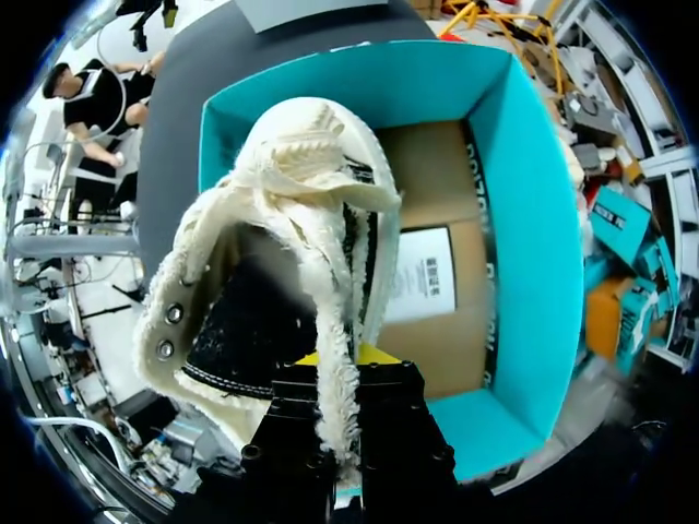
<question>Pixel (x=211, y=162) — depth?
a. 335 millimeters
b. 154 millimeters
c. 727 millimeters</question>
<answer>b</answer>
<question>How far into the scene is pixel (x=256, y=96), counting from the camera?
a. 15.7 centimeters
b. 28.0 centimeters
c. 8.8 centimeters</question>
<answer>a</answer>
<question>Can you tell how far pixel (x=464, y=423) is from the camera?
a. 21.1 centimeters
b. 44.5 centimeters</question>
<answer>a</answer>
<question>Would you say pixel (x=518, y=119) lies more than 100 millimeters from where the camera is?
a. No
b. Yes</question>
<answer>b</answer>
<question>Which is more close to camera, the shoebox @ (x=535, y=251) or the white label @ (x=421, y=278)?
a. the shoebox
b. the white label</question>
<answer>a</answer>
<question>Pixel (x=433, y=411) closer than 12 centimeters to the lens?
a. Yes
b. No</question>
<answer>b</answer>
